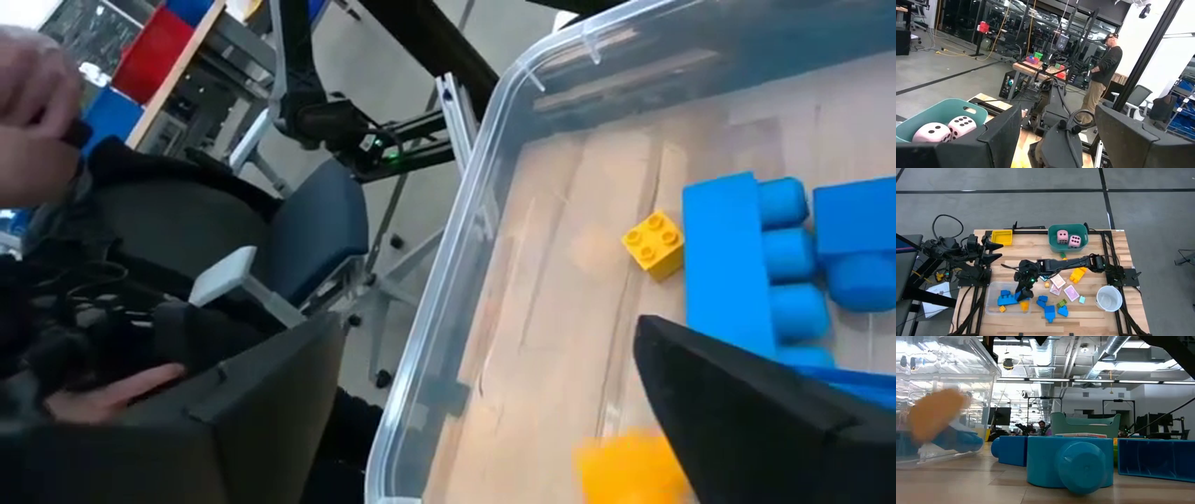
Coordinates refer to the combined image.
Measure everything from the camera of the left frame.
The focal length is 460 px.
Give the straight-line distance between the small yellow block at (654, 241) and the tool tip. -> The straight-line distance between the gripper tips and the small yellow block at (654, 241) is 22.0 centimeters.
